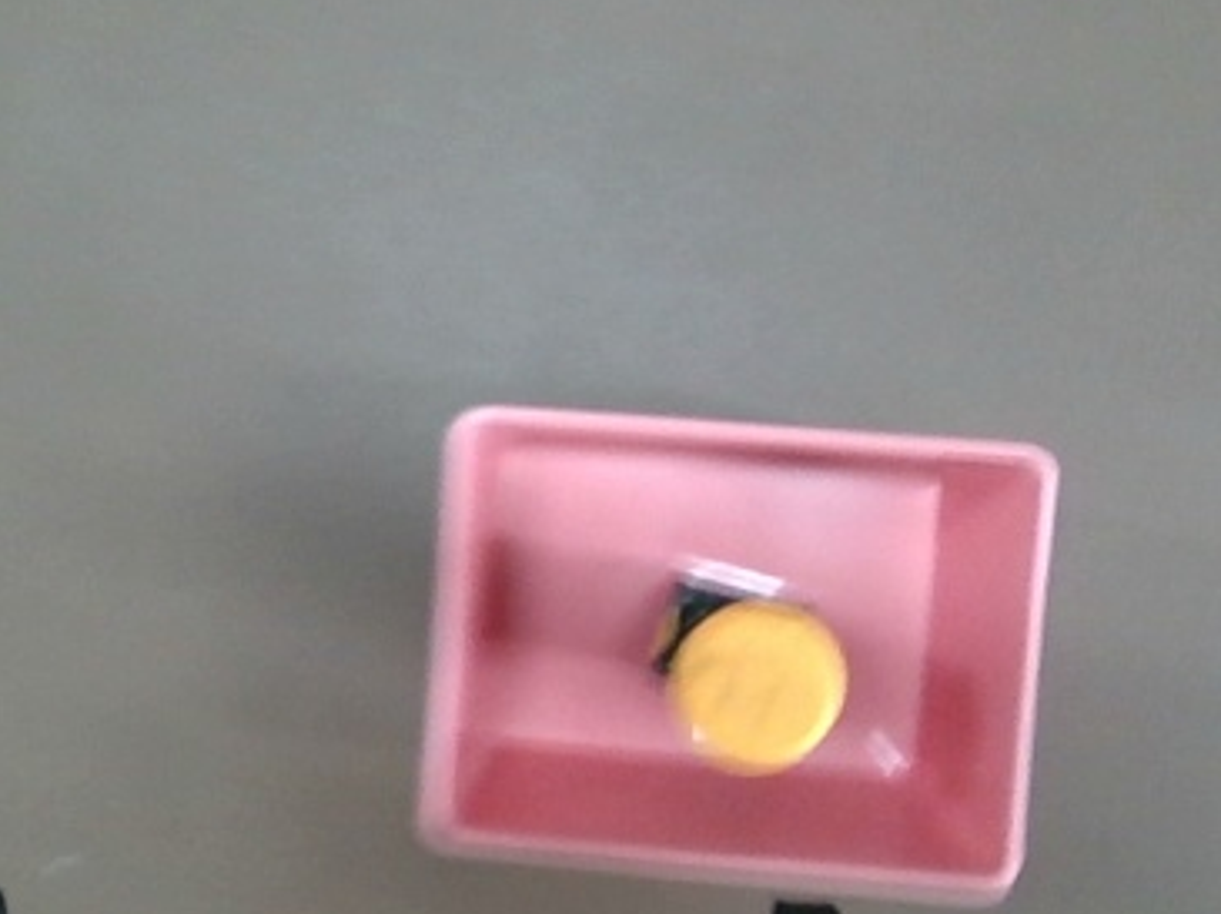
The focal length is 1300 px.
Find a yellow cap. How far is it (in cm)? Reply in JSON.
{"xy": [757, 688], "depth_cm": 29.8}
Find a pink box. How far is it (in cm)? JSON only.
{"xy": [914, 540], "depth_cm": 37.0}
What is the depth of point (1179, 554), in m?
0.367
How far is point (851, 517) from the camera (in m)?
0.371
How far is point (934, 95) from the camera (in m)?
0.368
